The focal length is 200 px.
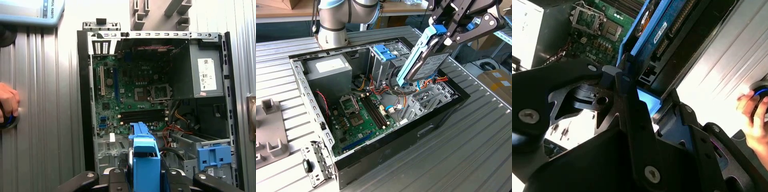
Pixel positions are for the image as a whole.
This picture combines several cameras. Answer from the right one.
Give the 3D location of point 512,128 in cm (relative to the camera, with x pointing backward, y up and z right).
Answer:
(-6.1, -1.0, -3.9)

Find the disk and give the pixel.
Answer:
[668,22]

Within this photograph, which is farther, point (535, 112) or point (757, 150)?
point (757, 150)

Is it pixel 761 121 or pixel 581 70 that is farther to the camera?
pixel 761 121

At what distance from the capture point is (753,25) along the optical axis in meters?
0.435

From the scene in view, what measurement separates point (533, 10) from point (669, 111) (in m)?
0.320

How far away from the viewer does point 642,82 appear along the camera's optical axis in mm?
141

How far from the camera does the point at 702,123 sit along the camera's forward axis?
22.83 inches

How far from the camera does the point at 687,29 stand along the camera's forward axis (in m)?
0.123

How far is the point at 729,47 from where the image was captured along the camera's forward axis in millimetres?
465

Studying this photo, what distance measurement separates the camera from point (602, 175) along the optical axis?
64 millimetres

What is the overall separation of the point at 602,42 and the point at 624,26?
0.226ft

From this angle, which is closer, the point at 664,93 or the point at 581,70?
the point at 581,70

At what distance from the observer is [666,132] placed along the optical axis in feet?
0.414

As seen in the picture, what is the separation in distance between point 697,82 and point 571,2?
1.145 feet

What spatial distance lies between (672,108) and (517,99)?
8.8 centimetres

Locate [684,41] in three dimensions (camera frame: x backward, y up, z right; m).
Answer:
(-0.126, 0.034, 0.028)

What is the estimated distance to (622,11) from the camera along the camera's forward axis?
0.438 metres
